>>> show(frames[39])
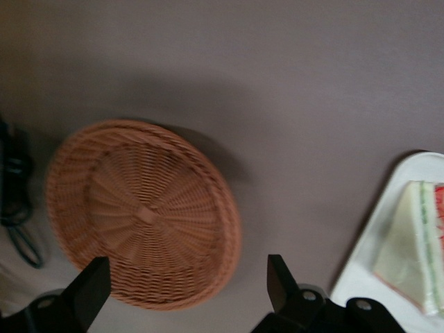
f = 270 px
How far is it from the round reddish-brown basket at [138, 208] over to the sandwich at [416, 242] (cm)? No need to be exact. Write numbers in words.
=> Thirty-nine centimetres.
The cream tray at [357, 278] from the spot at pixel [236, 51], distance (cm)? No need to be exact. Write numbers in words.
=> Thirty-five centimetres.
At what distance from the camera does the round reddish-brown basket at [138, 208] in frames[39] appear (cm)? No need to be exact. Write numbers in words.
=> Forty-one centimetres.
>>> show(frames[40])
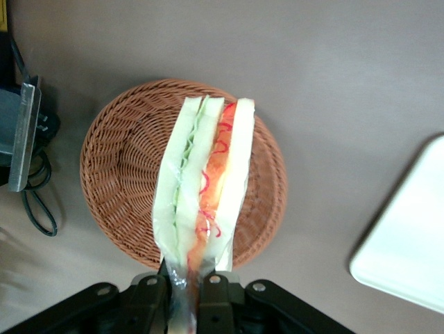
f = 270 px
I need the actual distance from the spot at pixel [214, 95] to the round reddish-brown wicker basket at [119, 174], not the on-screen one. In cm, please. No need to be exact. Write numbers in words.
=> Twenty-one centimetres.
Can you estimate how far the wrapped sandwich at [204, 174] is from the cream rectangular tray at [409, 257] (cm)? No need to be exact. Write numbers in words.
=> Forty-five centimetres.
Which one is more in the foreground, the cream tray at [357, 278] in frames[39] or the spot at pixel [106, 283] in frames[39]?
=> The spot at pixel [106, 283] in frames[39].
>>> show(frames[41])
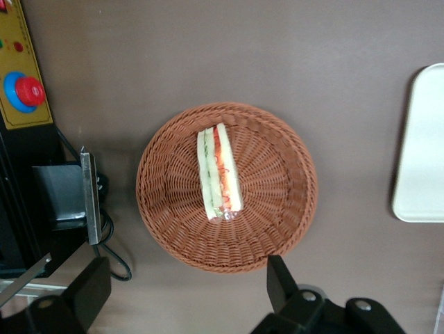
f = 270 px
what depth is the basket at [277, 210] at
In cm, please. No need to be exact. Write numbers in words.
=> Forty-eight centimetres.
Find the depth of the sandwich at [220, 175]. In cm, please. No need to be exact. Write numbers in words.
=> Thirty-eight centimetres.
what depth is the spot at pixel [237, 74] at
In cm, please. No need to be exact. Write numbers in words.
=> Forty-three centimetres.
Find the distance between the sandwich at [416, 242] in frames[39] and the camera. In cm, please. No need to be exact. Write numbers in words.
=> Thirty-five centimetres.
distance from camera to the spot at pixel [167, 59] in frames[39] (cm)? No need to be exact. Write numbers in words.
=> Thirty-four centimetres.
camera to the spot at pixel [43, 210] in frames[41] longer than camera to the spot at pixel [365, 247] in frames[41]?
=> No.
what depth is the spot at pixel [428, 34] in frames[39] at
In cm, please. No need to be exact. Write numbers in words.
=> Twenty-eight centimetres.
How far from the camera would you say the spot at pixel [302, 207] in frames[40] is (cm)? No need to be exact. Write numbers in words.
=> Forty-two centimetres.
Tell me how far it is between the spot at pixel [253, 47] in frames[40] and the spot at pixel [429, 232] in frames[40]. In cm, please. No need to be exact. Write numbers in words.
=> Thirty-eight centimetres.
